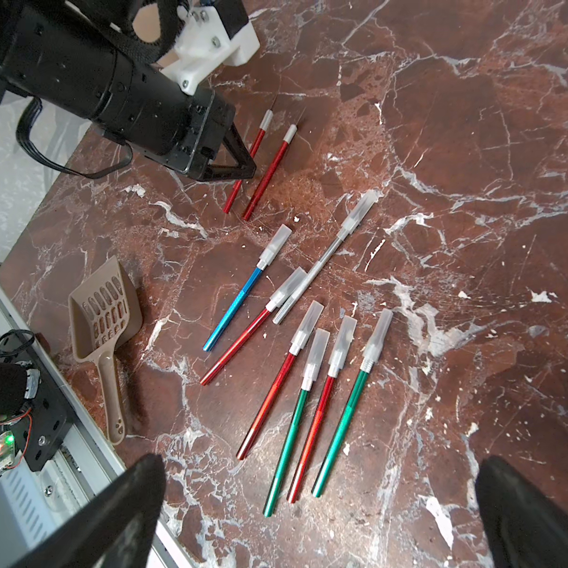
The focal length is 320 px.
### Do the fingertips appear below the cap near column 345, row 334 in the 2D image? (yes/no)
Yes.

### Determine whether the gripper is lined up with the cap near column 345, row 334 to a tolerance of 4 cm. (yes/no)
No

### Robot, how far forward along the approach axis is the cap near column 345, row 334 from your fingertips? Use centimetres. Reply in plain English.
In the pointing direction, the distance still to close between the jaws and the cap near column 345, row 334 is 15.7 cm.

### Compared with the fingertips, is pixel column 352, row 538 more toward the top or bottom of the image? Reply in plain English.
Pixel column 352, row 538 is nearer the bottom of the image than the fingertips.

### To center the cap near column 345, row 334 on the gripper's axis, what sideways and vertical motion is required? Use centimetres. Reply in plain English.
The sideways and vertical offset from the gripper's axis to the cap near column 345, row 334 is 2.1 cm to the right and 6.4 cm down.

